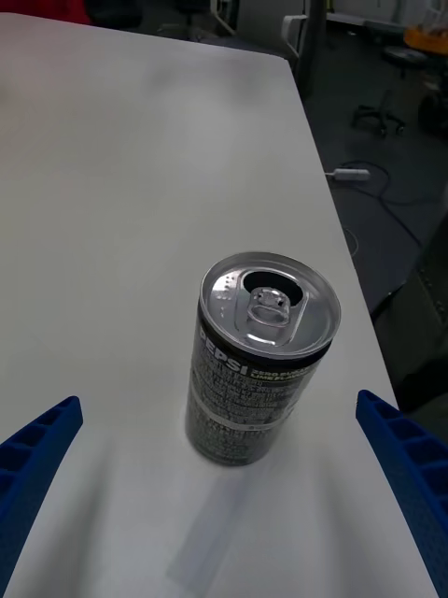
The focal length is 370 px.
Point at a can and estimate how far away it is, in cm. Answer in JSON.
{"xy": [257, 334], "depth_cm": 12.6}
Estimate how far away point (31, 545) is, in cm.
16.1
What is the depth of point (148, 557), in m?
0.163
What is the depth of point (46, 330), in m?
0.239
